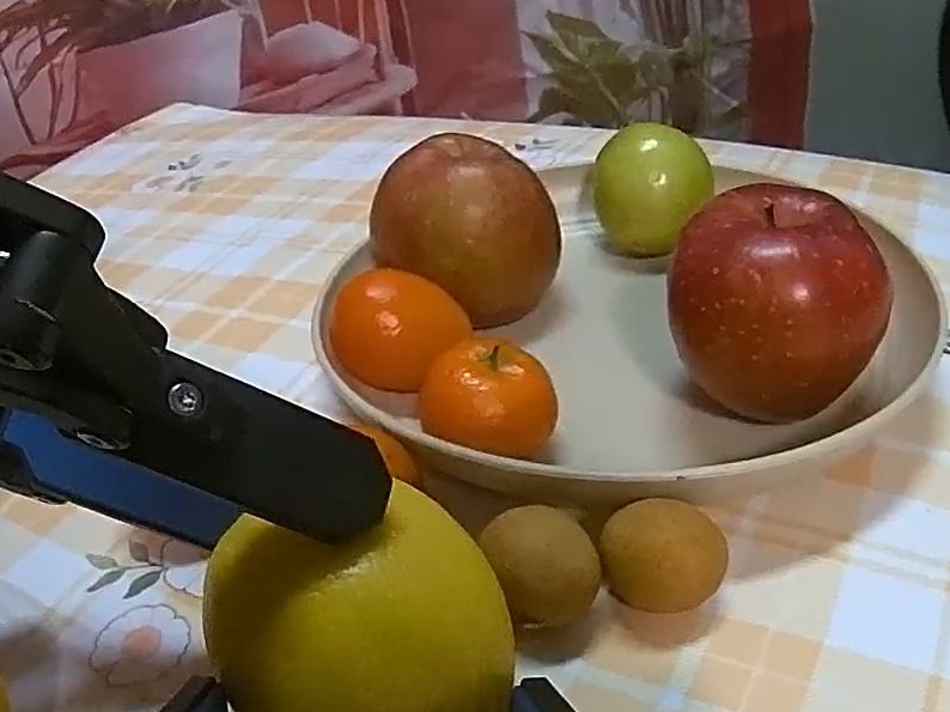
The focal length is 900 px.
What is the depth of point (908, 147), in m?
1.26
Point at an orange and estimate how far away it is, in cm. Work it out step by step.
Position in the image: (394, 323)
Endpoints: (348, 371), (432, 282)
Size in pixels = √((432 − 348)² + (371 − 282)²) = 122 px
Real size ≈ 3.6 cm
Depth = focal length × real size / size in pixels = 900 × 3.6 / 122 = 26.6 cm
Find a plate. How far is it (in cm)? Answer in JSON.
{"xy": [639, 432], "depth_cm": 23.8}
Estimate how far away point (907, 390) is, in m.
0.19
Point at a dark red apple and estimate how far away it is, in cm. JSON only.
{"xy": [779, 280], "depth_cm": 19.3}
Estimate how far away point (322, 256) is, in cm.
37.2
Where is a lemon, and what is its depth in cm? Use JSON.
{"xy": [366, 658], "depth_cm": 13.0}
